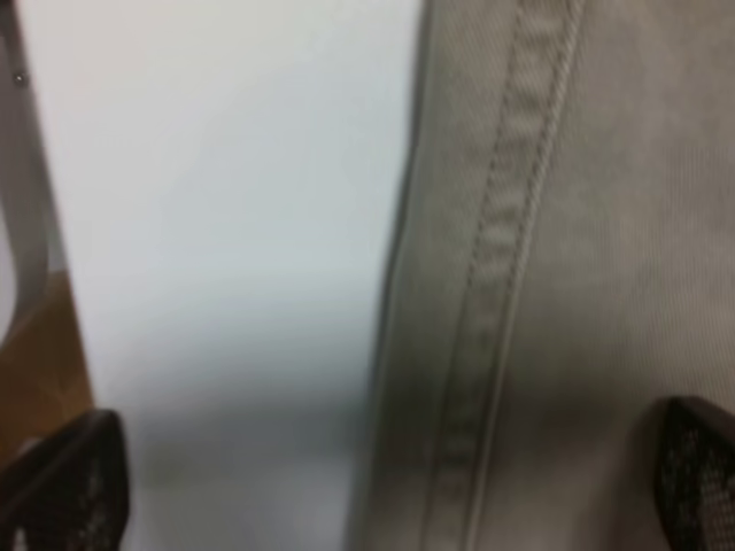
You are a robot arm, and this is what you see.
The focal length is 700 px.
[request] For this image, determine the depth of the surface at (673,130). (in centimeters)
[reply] 11.0 centimeters or so.
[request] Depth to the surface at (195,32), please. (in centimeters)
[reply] I'd say 10.3 centimeters.
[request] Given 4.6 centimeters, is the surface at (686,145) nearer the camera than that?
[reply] No
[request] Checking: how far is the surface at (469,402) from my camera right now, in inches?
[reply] I'd say 4.9 inches.
